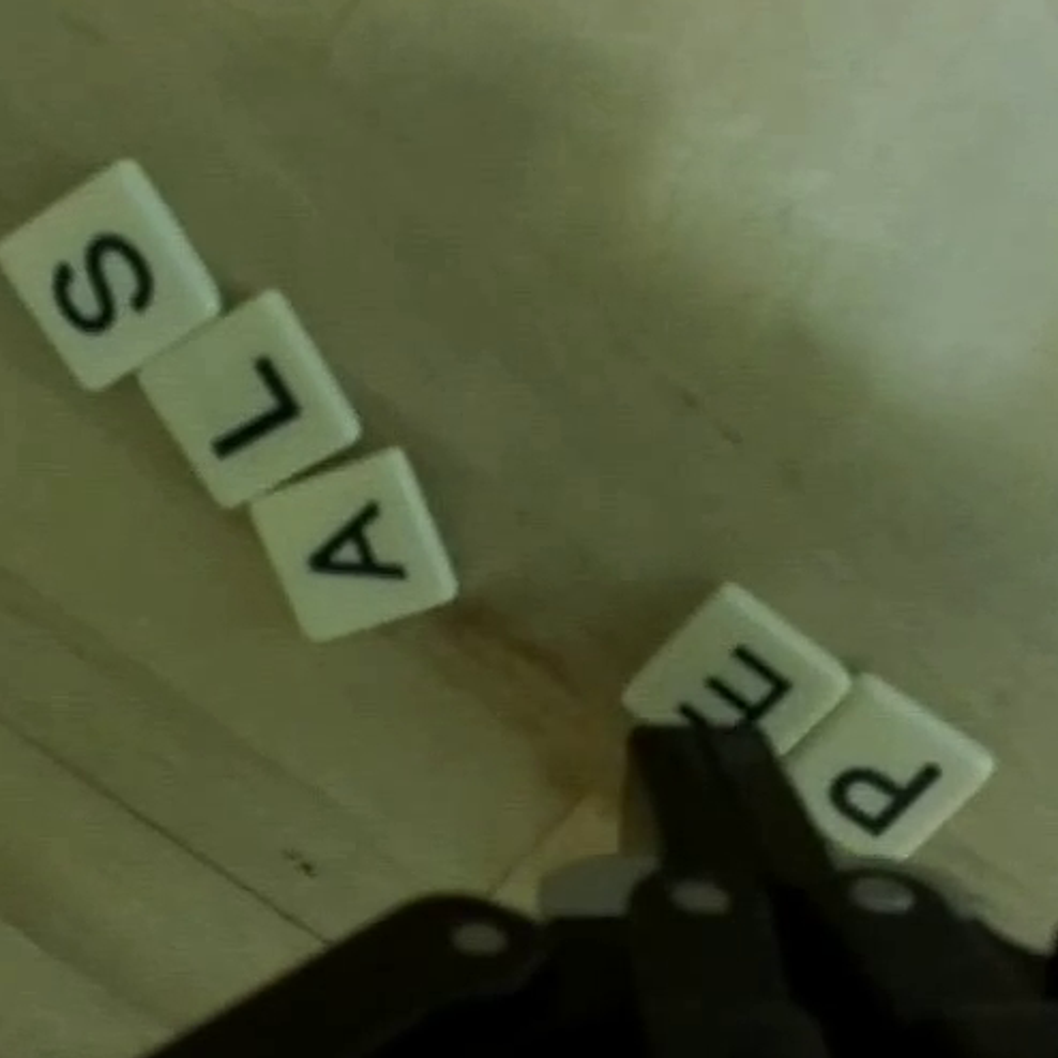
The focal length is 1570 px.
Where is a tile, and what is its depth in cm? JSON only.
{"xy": [103, 266], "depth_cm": 16.8}
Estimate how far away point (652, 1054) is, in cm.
9.9
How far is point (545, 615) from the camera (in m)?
0.181
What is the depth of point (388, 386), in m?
0.172
